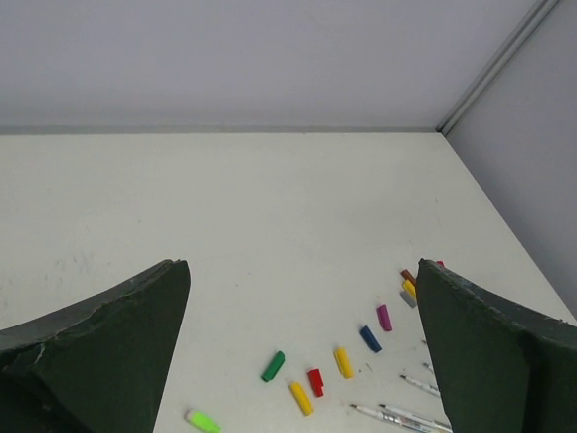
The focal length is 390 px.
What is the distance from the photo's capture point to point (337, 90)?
0.780m

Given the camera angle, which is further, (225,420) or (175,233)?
(175,233)

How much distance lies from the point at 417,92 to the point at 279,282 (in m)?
0.563

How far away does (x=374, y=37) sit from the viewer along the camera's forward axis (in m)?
0.706

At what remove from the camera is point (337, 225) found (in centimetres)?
68.6

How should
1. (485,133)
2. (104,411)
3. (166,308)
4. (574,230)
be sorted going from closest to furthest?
(104,411)
(166,308)
(574,230)
(485,133)

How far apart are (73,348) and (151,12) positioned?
1.892ft

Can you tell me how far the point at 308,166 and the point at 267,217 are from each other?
0.530ft

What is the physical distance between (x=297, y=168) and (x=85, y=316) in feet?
2.179

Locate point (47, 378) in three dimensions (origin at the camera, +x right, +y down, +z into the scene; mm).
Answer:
(-43, 29, 70)

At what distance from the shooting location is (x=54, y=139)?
0.610 meters

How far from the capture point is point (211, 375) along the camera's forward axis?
0.475 meters

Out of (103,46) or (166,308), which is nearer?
(166,308)

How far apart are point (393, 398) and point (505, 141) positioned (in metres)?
0.650

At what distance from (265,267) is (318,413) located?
0.700ft

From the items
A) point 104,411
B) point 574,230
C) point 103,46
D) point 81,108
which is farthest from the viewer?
point 574,230

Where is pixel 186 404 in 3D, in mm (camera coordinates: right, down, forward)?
(-118, 217, 449)

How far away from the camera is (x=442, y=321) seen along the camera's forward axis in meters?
0.117

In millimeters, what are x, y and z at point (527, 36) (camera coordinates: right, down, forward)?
(506, -381, 804)

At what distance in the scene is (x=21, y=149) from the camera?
22.86 inches

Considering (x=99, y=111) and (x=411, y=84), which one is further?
(x=411, y=84)

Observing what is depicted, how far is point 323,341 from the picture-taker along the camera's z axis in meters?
0.547

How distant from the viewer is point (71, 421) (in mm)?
77
